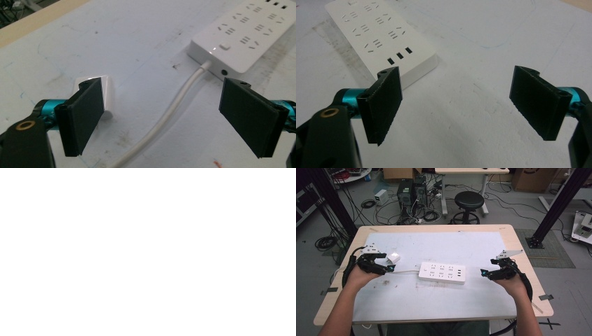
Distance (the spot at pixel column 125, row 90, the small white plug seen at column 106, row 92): 29 millimeters
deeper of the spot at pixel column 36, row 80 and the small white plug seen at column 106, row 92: the spot at pixel column 36, row 80
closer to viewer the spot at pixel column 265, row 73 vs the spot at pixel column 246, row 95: the spot at pixel column 246, row 95
